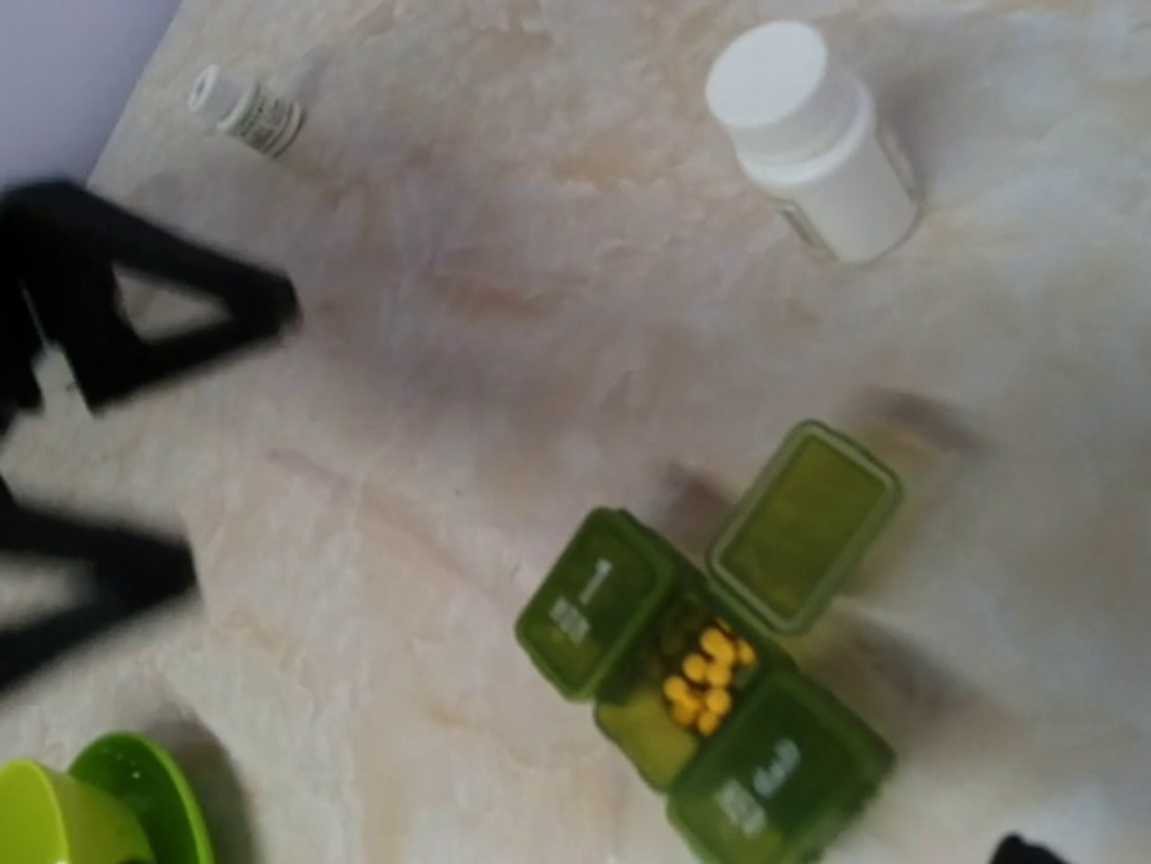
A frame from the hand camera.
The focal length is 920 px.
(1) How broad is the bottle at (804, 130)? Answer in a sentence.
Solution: The true width of the bottle at (804, 130) is 0.032 m.
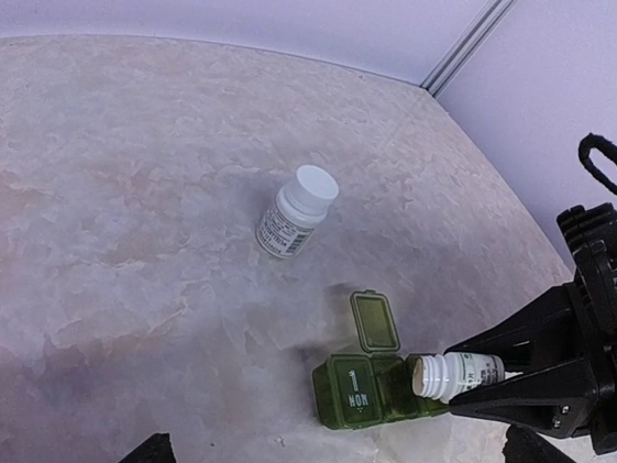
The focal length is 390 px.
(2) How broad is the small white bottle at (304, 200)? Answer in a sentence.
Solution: The true width of the small white bottle at (304, 200) is 0.030 m.
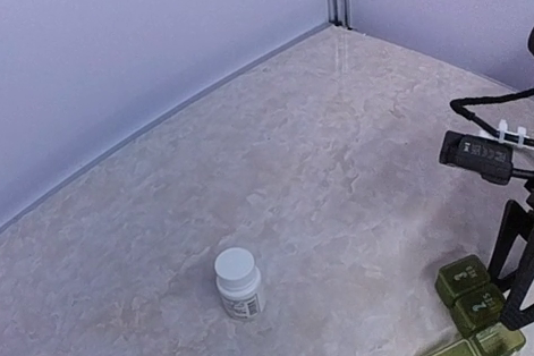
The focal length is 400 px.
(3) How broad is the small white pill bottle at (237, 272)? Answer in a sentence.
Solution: The true width of the small white pill bottle at (237, 272) is 0.032 m.
